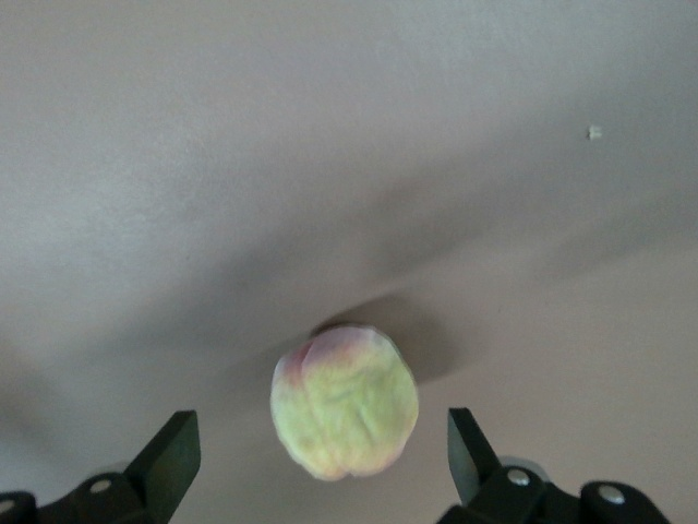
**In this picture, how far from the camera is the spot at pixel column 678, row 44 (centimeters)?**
Around 18.2 centimeters.

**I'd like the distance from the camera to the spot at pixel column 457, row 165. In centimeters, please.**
It's about 20.8 centimeters away.

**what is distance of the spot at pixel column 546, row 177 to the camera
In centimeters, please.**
About 20.7 centimeters.

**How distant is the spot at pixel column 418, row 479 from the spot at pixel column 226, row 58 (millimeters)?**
My estimate is 280 millimeters.

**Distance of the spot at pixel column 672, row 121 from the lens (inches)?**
Somewhere near 7.6 inches.

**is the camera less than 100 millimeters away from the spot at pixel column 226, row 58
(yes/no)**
no

